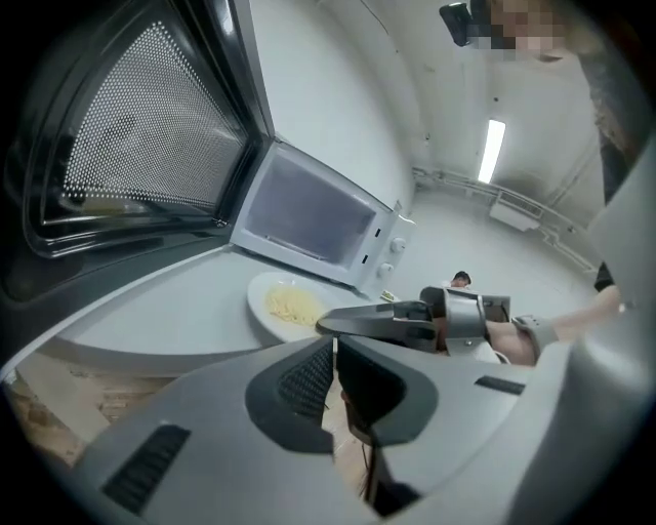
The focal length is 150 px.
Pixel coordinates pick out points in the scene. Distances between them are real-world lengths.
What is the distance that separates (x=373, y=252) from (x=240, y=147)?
368mm

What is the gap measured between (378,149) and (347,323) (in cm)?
245.5

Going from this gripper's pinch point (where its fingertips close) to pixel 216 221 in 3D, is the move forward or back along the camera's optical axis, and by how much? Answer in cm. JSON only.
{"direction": "forward", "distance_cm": 10.4}

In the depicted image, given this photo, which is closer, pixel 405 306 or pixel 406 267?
pixel 405 306

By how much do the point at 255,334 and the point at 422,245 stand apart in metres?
3.651

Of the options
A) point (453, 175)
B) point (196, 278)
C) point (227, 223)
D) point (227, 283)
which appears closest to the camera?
point (196, 278)

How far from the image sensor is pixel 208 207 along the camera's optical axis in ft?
0.605

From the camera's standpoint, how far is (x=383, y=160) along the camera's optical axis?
2001 mm

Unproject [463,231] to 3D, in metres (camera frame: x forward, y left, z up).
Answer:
(2.611, -2.805, 0.667)

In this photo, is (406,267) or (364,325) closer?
(364,325)

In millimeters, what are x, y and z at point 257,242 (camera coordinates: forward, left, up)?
(308, 151, 43)

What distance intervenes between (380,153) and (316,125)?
1169mm

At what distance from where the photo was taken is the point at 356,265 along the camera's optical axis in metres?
0.411

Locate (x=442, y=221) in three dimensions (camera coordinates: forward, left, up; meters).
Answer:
(2.895, -2.464, 0.899)

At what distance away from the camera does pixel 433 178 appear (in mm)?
2685

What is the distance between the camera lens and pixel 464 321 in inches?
3.55

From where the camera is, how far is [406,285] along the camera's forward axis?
3144 millimetres

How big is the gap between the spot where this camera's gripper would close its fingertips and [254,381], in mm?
70

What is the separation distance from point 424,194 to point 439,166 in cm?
90.1

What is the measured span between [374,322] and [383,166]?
2.591m

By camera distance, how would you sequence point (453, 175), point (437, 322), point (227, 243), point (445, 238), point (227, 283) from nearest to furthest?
point (437, 322)
point (227, 283)
point (227, 243)
point (453, 175)
point (445, 238)

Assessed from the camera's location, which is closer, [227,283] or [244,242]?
[227,283]

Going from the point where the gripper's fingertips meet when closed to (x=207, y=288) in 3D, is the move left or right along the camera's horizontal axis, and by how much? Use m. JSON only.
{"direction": "left", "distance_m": 0.153}

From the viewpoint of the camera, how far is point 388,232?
1.259 ft

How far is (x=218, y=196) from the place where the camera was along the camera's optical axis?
0.650 ft

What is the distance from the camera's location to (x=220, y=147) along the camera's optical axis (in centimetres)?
14.0

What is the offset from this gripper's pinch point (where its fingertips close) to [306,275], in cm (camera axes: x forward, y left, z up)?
(27.2, 6.4, 2.3)
